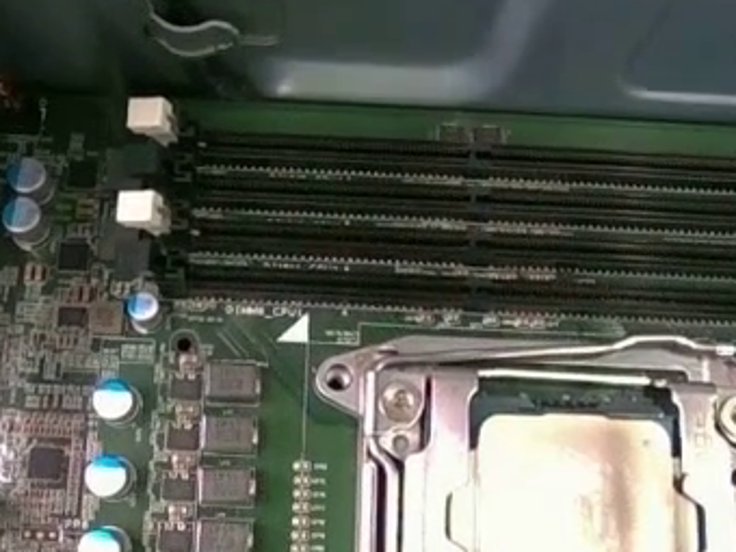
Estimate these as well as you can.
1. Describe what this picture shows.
A close view of a computer circuit board shows a processor in a metal socket frame, a row of long dark memory slots, and various small electronic components.
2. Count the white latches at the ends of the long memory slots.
There are two white latches.
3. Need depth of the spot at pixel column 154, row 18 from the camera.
169mm
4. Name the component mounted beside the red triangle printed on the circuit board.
The printed triangle is white, not red, and the metal frame of the processor socket is beside it.
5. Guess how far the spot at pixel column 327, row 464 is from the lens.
172mm
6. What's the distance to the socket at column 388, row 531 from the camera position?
165mm
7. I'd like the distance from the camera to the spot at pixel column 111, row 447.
169mm
